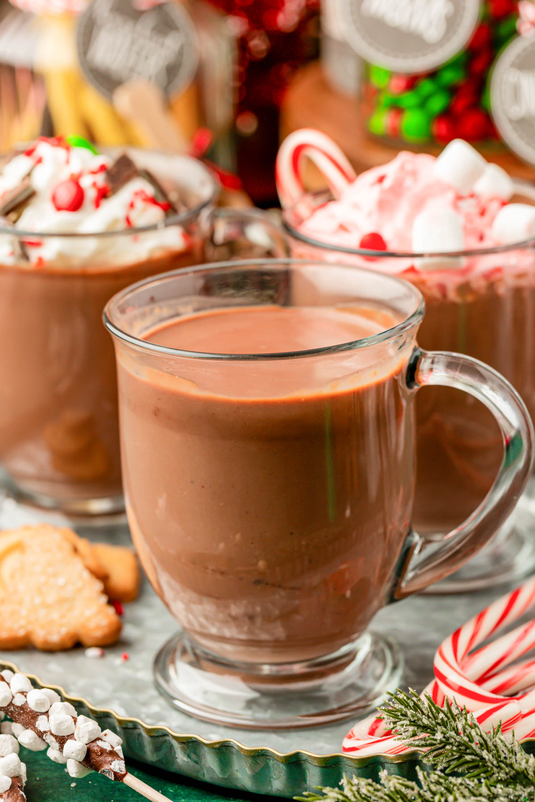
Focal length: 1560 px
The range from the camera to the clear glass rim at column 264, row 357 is 16 inches.
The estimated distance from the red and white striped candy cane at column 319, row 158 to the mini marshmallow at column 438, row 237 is 3 inches.
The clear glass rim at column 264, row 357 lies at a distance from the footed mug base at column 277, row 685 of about 4 inches.
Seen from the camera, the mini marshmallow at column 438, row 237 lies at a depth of 19 inches.
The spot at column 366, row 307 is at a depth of 18 inches.
